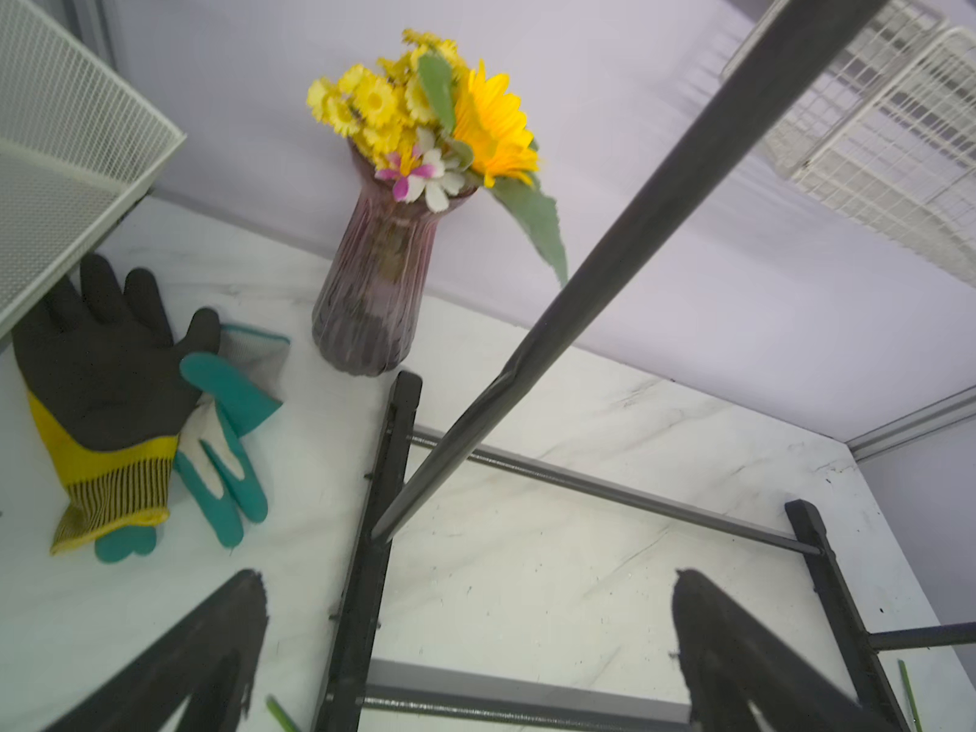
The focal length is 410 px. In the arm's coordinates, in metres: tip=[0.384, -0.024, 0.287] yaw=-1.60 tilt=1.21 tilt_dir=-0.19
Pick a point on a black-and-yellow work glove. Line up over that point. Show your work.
Black-and-yellow work glove: pixel (98, 354)
Going straight down, the gripper lands at: (328, 689)
Offset right in the picture ~ -0.210 m
Offset up in the picture ~ 0.181 m
Picture right, in the arm's axes = (cos(yaw), sin(yaw)) = (cos(-1.60), sin(-1.60)) = (-0.029, -1.000)
Picture up, in the arm's axes = (-sin(yaw), cos(yaw)) = (1.000, -0.029)
Move = offset right * picture right + offset up * picture up = -0.210 * (-0.029, -1.000) + 0.181 * (1.000, -0.029) = (0.187, 0.205) m
Goal = tip + move = (0.384, -0.024) + (0.187, 0.205) = (0.571, 0.181) m
Distance to move = sqrt(0.187**2 + 0.205**2) = 0.277 m
Lined up already (within 0.02 m)? 0.277 >= 0.02, so no
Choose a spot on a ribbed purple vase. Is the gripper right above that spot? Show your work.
Ribbed purple vase: pixel (370, 296)
Going straight down, the gripper lands at: (328, 689)
Offset right in the picture ~ -0.032 m (as if seen from straight overhead; perspective puts the point's pixel right of the landing spot)
Offset up in the picture ~ 0.242 m
Picture right, in the arm's axes = (cos(yaw), sin(yaw)) = (cos(-1.60), sin(-1.60)) = (-0.029, -1.000)
Picture up, in the arm's axes = (-sin(yaw), cos(yaw)) = (1.000, -0.029)
Move = offset right * picture right + offset up * picture up = -0.032 * (-0.029, -1.000) + 0.242 * (1.000, -0.029) = (0.243, 0.025) m
Goal = tip + move = (0.384, -0.024) + (0.243, 0.025) = (0.627, 0.001) m
Distance to move = sqrt(0.243**2 + 0.025**2) = 0.244 m
Lined up (within 0.02 m)? 0.244 >= 0.02, so no
